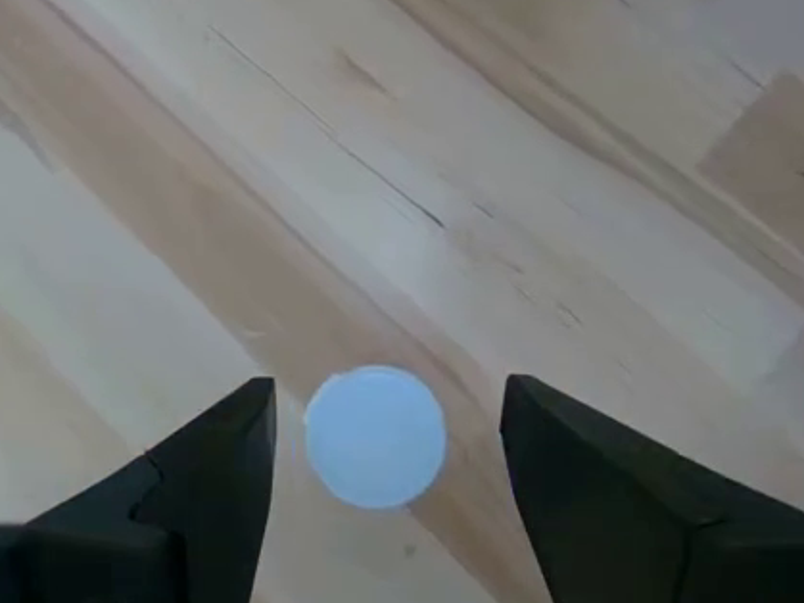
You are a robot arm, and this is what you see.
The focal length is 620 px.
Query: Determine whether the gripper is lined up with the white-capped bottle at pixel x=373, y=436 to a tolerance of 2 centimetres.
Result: Yep.
